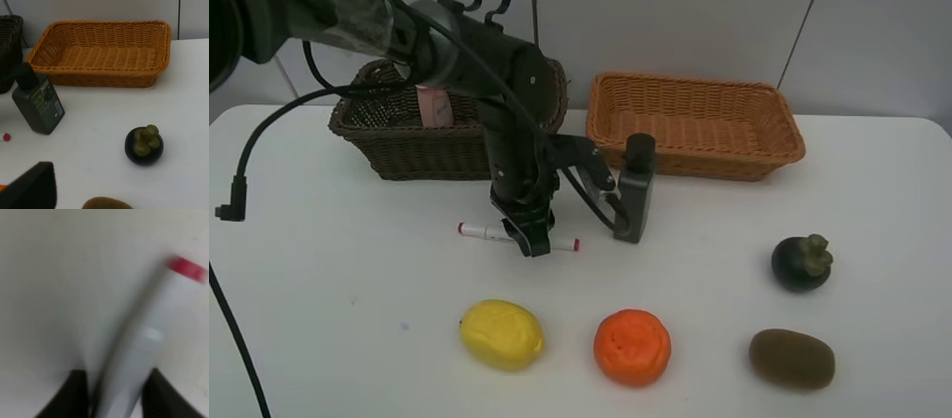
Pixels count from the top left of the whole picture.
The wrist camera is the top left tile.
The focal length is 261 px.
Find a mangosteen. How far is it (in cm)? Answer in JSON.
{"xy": [144, 145], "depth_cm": 40.4}
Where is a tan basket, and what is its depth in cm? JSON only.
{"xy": [105, 81], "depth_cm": 55.9}
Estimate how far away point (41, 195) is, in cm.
10.5
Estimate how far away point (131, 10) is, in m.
0.678
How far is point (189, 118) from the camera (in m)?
0.498
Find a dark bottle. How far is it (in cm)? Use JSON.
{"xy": [38, 103], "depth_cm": 44.5}
